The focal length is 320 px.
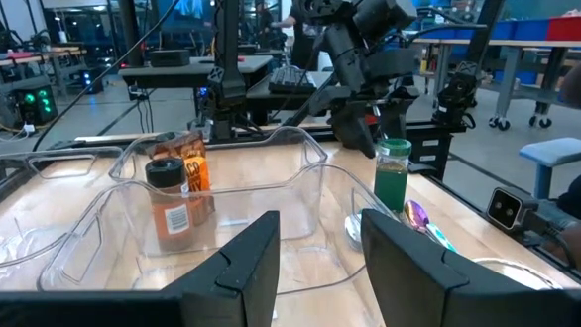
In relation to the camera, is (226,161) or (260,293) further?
(226,161)

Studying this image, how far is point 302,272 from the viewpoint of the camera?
1.183 feet

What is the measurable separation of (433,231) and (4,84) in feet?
15.320

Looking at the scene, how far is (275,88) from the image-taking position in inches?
40.44

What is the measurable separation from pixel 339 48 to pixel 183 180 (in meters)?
0.286

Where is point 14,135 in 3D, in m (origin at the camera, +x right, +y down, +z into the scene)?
(-3.056, -0.312, 3.485)

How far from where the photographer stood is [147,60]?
1.113 meters

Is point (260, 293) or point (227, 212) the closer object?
point (260, 293)

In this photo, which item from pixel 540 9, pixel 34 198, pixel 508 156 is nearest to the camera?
pixel 34 198

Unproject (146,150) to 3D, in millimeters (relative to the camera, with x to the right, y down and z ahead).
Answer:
(-188, -17, 416)

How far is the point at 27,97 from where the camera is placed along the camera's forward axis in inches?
140.51

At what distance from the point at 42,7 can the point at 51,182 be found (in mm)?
4765

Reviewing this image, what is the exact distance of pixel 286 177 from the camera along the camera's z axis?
2.004 feet

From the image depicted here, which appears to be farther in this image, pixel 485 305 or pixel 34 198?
pixel 34 198

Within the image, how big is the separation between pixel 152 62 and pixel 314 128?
0.645 metres

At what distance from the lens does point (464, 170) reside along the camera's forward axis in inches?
98.26

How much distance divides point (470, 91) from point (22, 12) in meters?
5.137

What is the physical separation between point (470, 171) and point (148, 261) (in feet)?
8.564

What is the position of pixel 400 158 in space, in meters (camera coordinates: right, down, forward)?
(0.142, -0.007, 0.418)

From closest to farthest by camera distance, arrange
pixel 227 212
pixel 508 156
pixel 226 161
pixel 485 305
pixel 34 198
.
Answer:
pixel 485 305
pixel 227 212
pixel 34 198
pixel 226 161
pixel 508 156

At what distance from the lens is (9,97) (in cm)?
353.9

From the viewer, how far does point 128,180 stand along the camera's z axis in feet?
1.162

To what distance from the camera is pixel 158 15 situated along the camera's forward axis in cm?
96.4
